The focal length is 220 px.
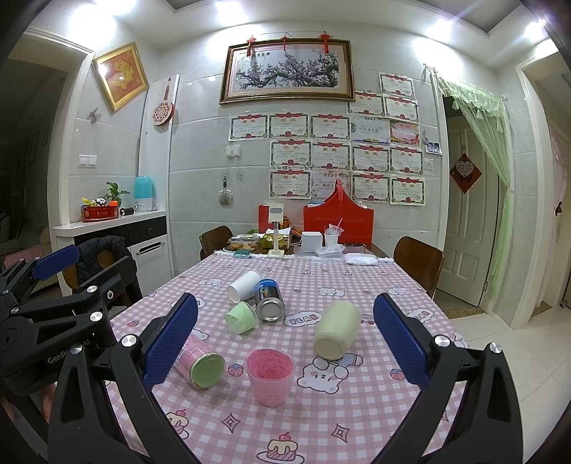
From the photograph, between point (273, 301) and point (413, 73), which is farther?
point (413, 73)

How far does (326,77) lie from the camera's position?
124.4 centimetres

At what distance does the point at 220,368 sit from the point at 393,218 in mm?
1405

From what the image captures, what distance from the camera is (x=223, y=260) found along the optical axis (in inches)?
34.99

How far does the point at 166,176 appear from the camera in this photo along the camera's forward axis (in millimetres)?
1512

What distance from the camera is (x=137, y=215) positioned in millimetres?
1257

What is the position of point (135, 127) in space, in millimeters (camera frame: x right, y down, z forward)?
(-1259, -891, 1394)

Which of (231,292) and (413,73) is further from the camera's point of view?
(413,73)

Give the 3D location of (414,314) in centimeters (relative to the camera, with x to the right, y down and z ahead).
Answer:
(33.0, 20.7, 45.9)

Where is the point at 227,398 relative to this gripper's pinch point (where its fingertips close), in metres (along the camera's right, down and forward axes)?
(-0.084, 0.204, 0.116)

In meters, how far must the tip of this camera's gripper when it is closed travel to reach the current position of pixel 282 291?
0.521

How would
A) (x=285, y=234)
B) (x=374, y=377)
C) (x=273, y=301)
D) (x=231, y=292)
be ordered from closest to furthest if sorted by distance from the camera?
(x=374, y=377) → (x=273, y=301) → (x=231, y=292) → (x=285, y=234)

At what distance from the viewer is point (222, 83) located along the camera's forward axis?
1326 mm

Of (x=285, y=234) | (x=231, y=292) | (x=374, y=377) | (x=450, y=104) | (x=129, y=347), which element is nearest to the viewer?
(x=129, y=347)

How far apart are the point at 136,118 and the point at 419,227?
2.410 m

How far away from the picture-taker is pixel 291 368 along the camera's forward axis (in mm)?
261

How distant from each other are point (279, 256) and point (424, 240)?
110.1cm

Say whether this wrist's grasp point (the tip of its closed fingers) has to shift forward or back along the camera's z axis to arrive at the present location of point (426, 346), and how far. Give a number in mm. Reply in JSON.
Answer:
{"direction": "back", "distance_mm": 64}

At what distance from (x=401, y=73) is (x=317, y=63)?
649mm

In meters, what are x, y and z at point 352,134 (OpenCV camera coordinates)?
(0.451, -0.650, 1.312)

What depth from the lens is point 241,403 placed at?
0.238 m

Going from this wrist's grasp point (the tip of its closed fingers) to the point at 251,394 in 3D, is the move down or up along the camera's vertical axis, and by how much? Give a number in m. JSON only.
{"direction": "down", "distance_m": 0.201}

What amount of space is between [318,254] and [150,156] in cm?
153.6

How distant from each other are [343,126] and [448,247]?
5.852 ft

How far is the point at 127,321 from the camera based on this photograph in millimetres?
385

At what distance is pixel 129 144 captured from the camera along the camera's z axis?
53.47 inches
